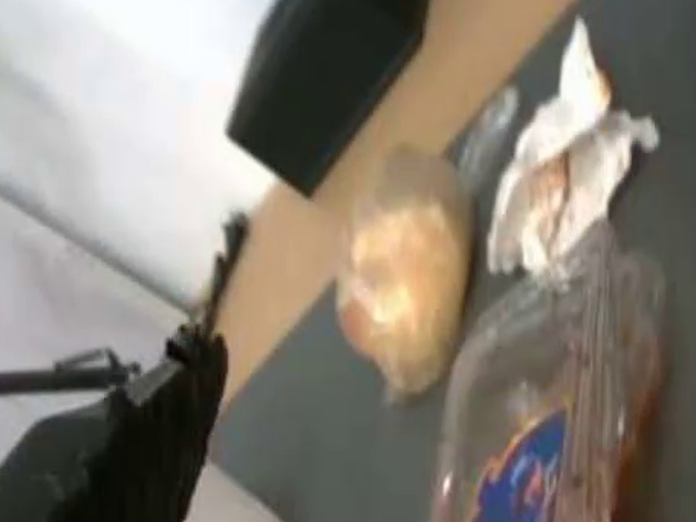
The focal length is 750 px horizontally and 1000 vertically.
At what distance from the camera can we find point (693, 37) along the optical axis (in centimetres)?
30.9

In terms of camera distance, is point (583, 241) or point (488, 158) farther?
point (488, 158)

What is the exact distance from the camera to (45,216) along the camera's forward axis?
3.740 feet

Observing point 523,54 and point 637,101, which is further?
point 523,54

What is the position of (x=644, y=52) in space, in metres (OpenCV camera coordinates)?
(0.138, -0.073, 0.337)

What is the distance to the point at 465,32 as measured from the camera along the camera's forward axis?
553mm

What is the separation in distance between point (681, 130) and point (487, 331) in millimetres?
102

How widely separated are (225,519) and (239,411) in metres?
0.291

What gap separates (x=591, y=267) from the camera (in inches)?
11.12

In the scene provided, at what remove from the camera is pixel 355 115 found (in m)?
0.709

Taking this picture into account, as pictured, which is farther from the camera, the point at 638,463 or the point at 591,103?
the point at 591,103

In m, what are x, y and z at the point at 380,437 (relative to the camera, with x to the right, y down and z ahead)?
(0.020, 0.077, 0.431)

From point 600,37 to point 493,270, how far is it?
0.108 m

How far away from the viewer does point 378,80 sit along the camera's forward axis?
0.678 meters

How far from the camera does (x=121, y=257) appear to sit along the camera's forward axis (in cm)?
116.9

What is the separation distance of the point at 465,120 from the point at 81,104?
25.10 inches

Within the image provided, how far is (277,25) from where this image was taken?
0.710 metres

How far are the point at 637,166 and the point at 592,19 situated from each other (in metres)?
0.102

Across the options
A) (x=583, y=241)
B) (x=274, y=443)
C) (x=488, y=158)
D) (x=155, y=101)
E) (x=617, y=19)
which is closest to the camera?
(x=583, y=241)

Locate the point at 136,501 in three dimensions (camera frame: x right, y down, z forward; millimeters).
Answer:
(-28, 24, 104)

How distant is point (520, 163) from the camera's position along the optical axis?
13.64 inches

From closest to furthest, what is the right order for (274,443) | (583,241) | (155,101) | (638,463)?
(638,463) → (583,241) → (274,443) → (155,101)

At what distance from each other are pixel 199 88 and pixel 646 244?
2.357ft
